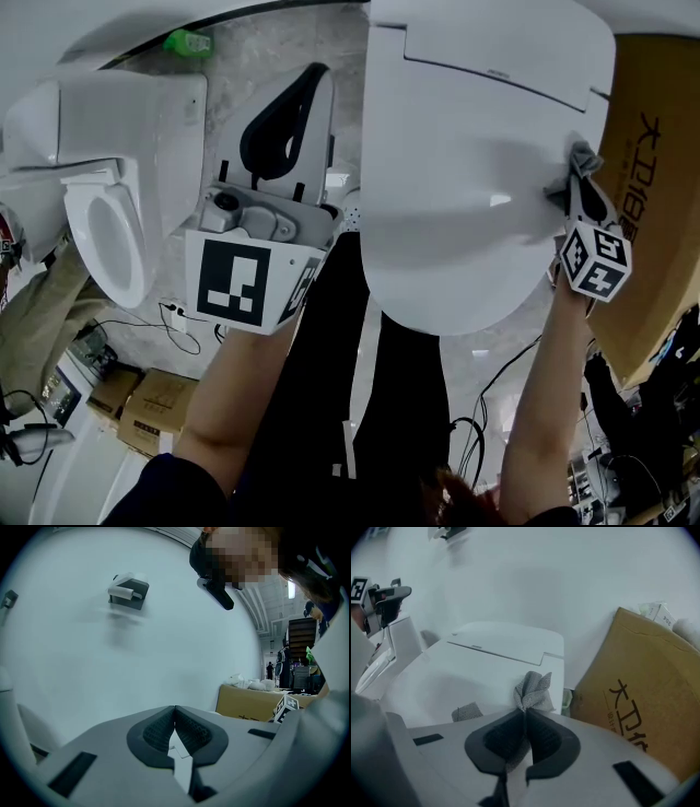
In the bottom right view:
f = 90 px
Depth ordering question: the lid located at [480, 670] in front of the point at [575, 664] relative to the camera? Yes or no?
yes
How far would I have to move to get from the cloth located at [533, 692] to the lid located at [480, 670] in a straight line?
11.5cm
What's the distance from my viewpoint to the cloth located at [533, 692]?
12.4cm
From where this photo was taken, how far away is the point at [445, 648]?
21.8cm
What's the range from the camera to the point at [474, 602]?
40.5cm
